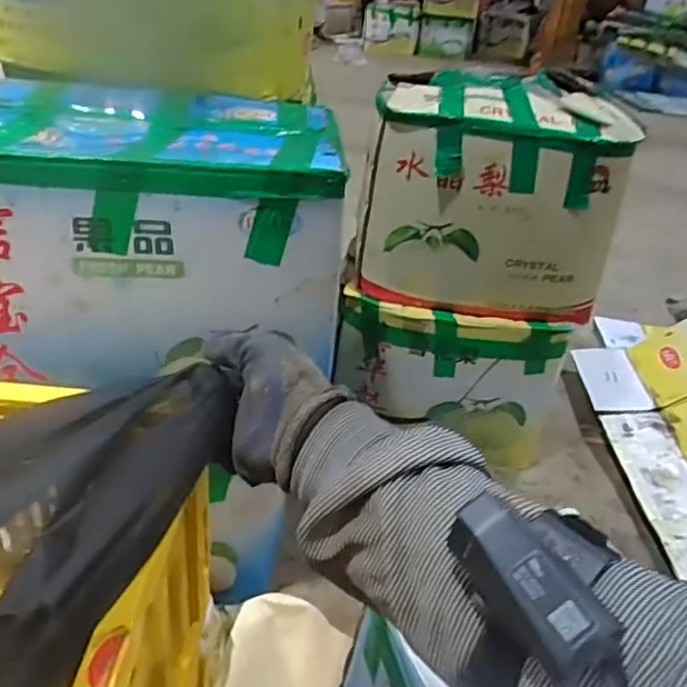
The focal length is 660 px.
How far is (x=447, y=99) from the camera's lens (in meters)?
1.189

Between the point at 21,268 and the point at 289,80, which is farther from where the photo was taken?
the point at 289,80

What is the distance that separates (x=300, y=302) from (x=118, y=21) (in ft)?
1.713

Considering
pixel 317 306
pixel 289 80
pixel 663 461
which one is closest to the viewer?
pixel 317 306

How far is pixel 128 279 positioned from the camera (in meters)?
0.732

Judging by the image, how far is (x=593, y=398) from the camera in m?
1.838

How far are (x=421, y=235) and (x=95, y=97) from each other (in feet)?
1.990

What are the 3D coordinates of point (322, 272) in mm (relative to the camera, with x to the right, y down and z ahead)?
(-24, -83, 770)

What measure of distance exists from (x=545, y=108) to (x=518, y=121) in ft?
0.279

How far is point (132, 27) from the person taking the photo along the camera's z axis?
3.102 feet

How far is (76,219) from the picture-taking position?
2.279 feet

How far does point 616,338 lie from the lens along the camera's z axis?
225.6 centimetres

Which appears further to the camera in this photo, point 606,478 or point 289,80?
point 606,478

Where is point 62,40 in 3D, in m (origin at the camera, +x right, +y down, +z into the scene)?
(-0.407, -0.439, 0.954)

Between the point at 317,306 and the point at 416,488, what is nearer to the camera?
the point at 416,488

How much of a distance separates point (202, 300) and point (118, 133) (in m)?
0.221

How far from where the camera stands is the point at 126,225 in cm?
70.3

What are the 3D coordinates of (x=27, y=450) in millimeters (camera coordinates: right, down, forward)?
(-206, 70, 429)

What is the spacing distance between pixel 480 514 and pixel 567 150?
973 mm

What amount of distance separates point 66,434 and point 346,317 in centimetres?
96.0

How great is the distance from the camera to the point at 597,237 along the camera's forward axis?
4.017ft

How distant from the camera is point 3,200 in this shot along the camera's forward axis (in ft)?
2.240

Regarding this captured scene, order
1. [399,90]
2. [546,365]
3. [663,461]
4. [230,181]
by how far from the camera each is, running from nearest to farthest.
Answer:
[230,181] < [399,90] < [546,365] < [663,461]
